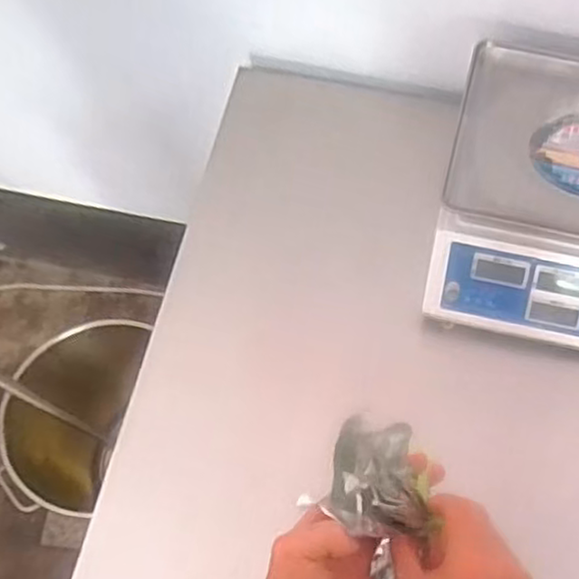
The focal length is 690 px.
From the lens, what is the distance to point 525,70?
32.44 inches

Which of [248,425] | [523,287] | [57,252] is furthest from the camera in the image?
[57,252]

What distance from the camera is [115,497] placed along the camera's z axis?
2.603ft

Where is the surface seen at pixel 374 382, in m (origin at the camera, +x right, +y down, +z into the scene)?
(0.105, 0.112, 0.845)

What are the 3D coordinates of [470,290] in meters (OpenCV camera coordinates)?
(0.209, -0.002, 0.788)

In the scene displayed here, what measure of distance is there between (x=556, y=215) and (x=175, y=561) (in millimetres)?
584

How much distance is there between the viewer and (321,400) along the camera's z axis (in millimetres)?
852

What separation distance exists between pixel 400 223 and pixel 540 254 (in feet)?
0.534

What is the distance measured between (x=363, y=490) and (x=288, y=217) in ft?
1.375

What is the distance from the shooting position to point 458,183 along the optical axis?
775mm

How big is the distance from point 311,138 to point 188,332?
25.5 centimetres

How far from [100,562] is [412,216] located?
0.515 metres

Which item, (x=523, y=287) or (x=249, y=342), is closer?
(x=523, y=287)

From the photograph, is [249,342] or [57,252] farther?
[57,252]

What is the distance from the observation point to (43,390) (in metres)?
1.380

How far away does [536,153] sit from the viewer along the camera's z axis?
78.1 centimetres

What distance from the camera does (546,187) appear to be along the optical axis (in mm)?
759

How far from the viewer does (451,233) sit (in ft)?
2.573

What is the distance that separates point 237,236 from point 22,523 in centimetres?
119.7

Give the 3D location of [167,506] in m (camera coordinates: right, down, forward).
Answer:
(-0.139, 0.250, 0.807)

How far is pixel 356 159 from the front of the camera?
2.627ft

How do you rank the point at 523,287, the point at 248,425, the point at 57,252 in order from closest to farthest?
the point at 523,287 → the point at 248,425 → the point at 57,252
